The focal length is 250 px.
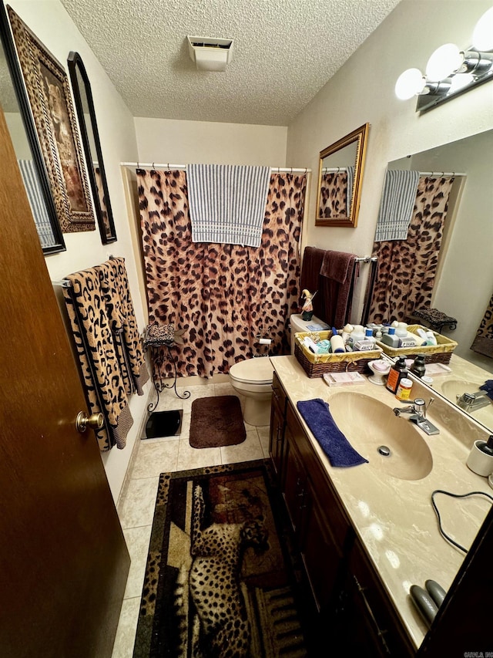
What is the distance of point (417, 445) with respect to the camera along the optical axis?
943mm

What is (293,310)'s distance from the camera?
2490 millimetres

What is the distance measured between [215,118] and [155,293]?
5.55 ft

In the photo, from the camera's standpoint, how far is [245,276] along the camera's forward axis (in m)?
2.29

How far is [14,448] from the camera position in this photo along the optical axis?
0.51m

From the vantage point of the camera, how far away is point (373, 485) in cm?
76

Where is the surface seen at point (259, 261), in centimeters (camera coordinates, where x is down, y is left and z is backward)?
(-61, -11, -226)

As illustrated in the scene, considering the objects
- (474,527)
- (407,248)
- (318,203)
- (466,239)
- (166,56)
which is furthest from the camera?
(318,203)

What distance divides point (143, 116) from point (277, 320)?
222 centimetres

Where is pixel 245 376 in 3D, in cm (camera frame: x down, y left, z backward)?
(37, 1, -191)

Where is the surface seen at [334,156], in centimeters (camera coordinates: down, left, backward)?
(-117, -60, -170)

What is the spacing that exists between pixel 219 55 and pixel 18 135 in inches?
48.5

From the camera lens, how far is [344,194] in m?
1.64

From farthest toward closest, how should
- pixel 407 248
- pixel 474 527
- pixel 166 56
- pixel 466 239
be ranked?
pixel 166 56
pixel 407 248
pixel 466 239
pixel 474 527

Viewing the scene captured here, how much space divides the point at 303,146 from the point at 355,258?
1322mm

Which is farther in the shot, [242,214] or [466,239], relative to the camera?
[242,214]

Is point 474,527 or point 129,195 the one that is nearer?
point 474,527

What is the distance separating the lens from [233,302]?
2.35 meters

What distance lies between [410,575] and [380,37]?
216 cm

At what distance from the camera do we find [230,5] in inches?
44.6

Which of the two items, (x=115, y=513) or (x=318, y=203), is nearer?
(x=115, y=513)

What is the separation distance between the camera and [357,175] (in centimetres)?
148

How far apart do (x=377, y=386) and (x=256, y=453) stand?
1.05m
